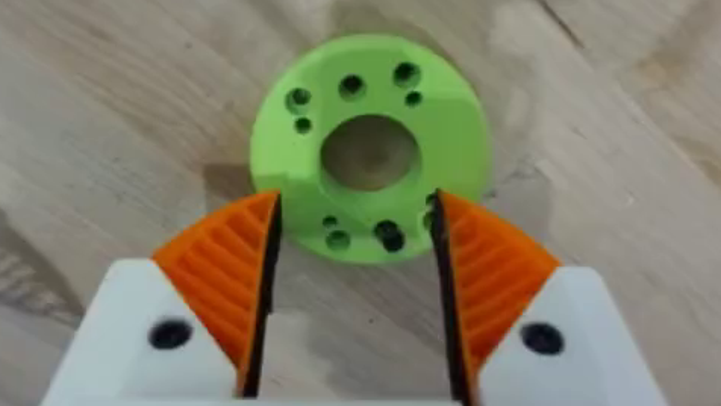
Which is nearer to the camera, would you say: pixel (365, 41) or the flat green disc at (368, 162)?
pixel (365, 41)
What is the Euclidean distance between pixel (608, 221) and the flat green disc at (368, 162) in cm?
approximately 10.6cm
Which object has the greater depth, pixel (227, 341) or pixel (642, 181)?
pixel (642, 181)
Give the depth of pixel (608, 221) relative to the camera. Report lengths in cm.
approximately 23.8cm
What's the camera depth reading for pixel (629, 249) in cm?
approximately 24.4cm
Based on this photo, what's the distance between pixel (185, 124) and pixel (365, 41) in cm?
approximately 7.8cm
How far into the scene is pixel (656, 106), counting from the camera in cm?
approximately 21.7cm
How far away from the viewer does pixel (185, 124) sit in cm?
approximately 21.3cm
